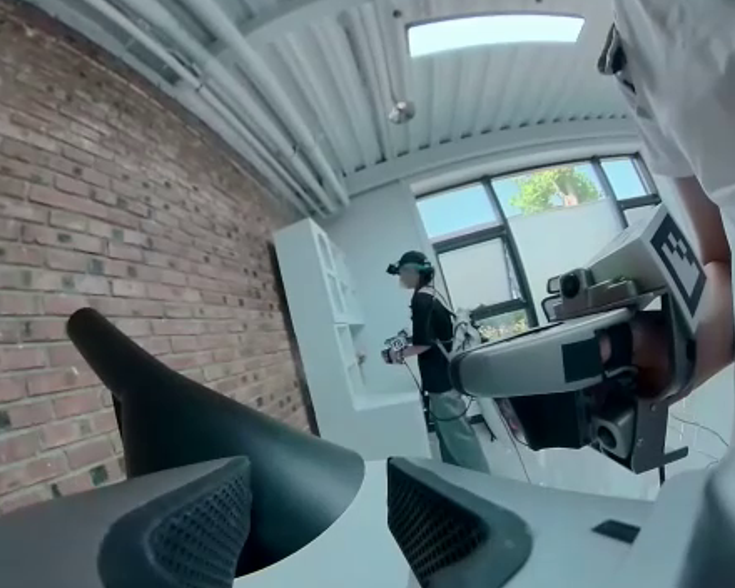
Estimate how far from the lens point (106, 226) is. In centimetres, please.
48.6cm
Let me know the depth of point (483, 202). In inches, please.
114.0in
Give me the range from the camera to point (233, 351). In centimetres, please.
89.6cm
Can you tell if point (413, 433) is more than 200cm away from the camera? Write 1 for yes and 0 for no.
0
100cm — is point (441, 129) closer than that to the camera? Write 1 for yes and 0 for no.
0
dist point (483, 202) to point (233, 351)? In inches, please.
120.0in
